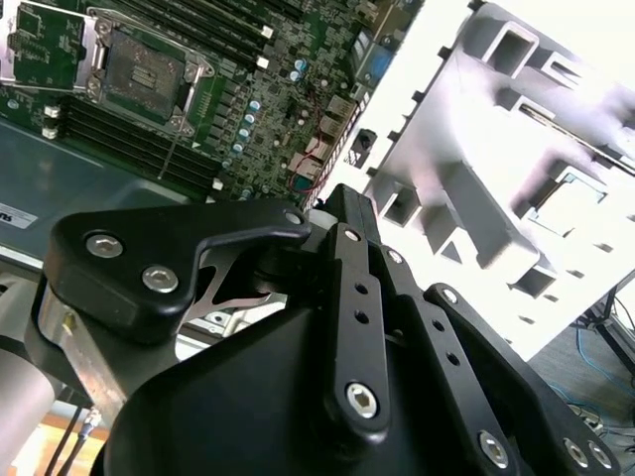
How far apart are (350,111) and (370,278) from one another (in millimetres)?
238

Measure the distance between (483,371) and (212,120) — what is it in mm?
305

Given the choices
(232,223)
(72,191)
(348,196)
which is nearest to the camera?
(232,223)

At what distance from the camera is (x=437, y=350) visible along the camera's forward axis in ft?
0.274

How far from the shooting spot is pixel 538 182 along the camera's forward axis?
374mm

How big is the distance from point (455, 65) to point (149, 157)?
279mm

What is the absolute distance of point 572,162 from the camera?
362 mm

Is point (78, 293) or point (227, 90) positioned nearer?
point (78, 293)

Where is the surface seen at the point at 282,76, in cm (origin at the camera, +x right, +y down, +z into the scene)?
(-2.7, -12.9, 31.8)

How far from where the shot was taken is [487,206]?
29.8 centimetres

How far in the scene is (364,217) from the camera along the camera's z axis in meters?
0.145

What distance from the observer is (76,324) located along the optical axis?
73 mm

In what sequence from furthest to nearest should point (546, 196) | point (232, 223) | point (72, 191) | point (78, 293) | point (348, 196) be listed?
1. point (546, 196)
2. point (72, 191)
3. point (348, 196)
4. point (232, 223)
5. point (78, 293)

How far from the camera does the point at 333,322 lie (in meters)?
0.079

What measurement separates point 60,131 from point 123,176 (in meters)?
0.061

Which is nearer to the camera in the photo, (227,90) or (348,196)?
(348,196)

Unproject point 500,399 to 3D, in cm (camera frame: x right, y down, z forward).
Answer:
(4.4, 3.9, 9.3)

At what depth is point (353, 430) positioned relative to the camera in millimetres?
58

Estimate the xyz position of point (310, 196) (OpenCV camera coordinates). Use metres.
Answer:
(-0.005, -0.034, 0.337)

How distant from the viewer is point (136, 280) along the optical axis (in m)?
0.072

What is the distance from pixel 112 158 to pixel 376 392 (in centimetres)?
36.8

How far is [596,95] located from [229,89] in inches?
12.14

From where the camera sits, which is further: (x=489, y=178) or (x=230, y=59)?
(x=489, y=178)
